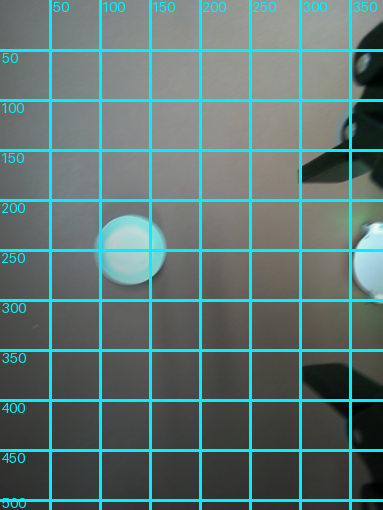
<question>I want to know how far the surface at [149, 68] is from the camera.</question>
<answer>Around 59.0 centimeters</answer>
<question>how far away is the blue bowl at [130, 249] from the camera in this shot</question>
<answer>Around 57.7 centimeters</answer>
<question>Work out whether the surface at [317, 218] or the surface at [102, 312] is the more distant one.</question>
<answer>The surface at [317, 218]</answer>
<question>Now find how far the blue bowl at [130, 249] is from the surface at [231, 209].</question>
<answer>Around 22.2 centimeters</answer>
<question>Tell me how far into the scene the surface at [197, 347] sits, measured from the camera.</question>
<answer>Around 62.1 centimeters</answer>
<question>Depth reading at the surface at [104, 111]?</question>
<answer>Around 56.9 centimeters</answer>
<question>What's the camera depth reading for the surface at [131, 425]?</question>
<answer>Around 58.7 centimeters</answer>
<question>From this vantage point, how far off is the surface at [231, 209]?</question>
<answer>Around 63.8 centimeters</answer>
